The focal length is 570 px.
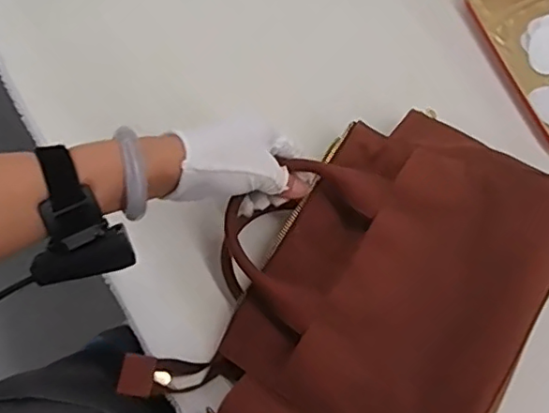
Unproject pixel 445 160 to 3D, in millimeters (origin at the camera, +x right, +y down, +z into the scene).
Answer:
(136, -37, 456)

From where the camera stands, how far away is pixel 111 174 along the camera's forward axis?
0.380 meters

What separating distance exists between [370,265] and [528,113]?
23.3cm

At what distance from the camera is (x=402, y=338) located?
0.405 m

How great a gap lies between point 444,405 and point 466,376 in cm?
2.3

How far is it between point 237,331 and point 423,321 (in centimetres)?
14.9

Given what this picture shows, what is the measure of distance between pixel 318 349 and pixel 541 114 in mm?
310

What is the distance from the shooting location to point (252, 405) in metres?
0.428

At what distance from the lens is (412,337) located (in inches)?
15.84

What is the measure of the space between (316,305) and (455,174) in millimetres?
149

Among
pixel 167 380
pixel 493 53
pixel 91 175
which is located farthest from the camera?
pixel 493 53

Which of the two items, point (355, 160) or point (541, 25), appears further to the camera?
point (541, 25)

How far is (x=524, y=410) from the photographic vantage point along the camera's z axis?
22.74 inches

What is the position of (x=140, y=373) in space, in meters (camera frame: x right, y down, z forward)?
(-0.111, 0.137, 0.467)

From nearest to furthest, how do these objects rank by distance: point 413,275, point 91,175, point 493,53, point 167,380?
point 91,175, point 413,275, point 167,380, point 493,53

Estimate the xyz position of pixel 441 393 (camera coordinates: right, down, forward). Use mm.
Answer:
(110, 123, 371)

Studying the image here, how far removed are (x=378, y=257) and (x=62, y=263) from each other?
0.234 metres

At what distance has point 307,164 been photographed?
473mm

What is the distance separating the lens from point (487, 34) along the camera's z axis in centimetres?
56.6

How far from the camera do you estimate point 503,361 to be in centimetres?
36.1

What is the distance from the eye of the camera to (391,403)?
385 millimetres

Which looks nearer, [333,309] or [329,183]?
[333,309]

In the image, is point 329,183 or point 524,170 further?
point 329,183
